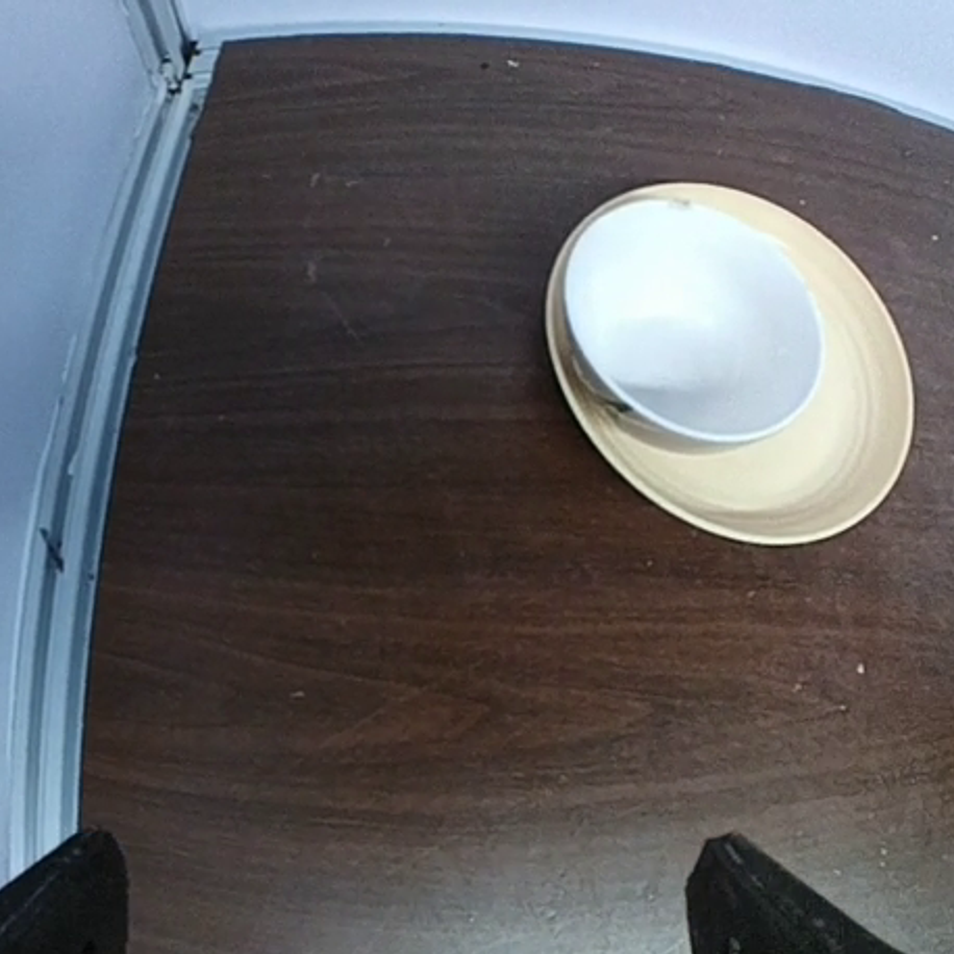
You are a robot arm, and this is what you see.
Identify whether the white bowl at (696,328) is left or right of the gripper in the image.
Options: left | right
right
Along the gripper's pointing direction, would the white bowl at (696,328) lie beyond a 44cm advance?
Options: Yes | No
No
